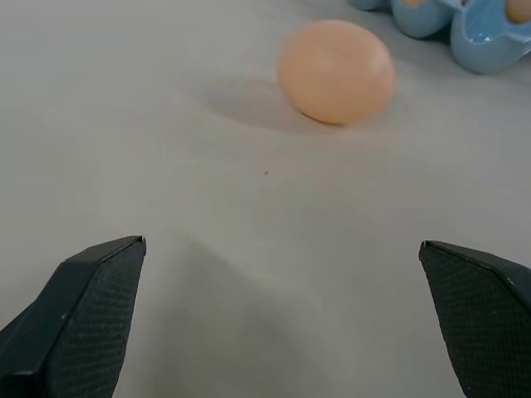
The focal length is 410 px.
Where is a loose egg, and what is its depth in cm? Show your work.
Position in the image: (335, 69)
Edges: (278, 73), (394, 73)
Size in pixels = 394 - 278 = 116 px
Real size: about 5.0 cm
Depth = focal length * real size / size in pixels = 410 * 5.0 / 116 = 17.7 cm
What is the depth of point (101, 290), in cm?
7.4
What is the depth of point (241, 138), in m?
0.170
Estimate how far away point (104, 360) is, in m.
0.075
